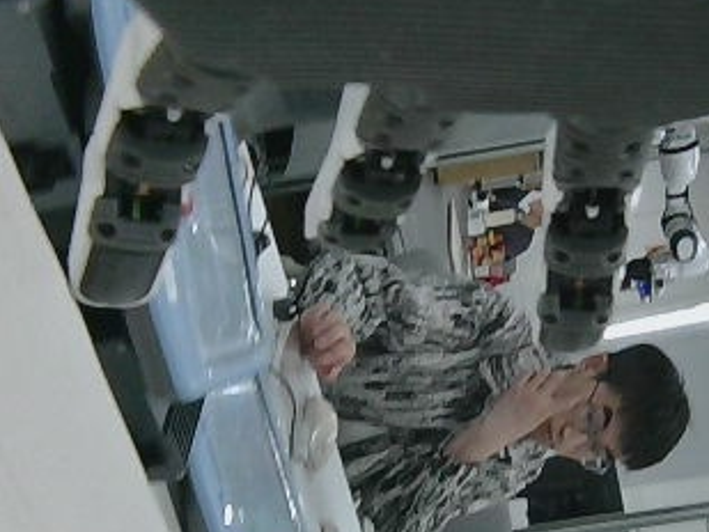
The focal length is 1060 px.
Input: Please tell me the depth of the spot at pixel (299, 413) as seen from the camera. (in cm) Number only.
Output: 127.7
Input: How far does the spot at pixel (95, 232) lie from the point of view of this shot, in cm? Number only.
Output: 20.3
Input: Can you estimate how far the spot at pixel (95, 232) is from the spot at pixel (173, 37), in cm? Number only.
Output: 10.8
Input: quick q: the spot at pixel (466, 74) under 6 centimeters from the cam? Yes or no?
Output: no
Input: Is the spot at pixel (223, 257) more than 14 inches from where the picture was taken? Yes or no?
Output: yes
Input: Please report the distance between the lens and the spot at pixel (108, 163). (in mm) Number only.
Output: 193
